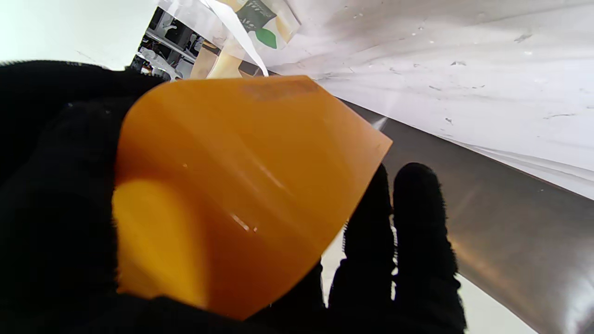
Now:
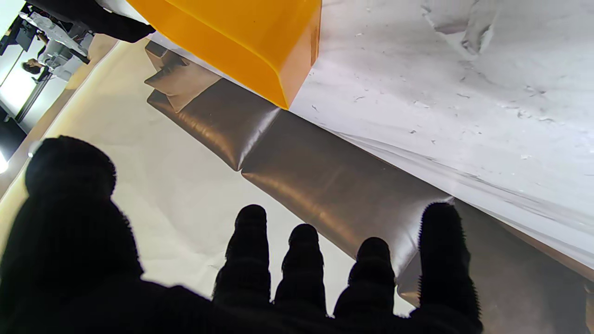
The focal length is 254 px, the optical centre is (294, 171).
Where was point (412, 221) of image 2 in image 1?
[591, 263]
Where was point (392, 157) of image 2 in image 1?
[566, 179]
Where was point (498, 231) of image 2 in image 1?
out of view
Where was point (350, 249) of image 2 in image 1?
[498, 292]
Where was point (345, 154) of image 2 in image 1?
[481, 171]
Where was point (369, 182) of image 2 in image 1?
[520, 207]
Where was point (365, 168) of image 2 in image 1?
[513, 189]
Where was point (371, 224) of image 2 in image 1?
[529, 262]
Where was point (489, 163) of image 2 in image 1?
out of view
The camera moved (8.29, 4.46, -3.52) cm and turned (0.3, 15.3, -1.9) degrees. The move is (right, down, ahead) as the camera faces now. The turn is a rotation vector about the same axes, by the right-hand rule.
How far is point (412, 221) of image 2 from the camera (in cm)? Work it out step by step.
Same point in image 1: (591, 263)
Lens distortion: too large to triangulate
Depth ≈ 44.9 cm
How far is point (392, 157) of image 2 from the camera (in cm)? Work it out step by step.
Same point in image 1: (566, 179)
Lens distortion: too large to triangulate
Depth ≈ 43.1 cm
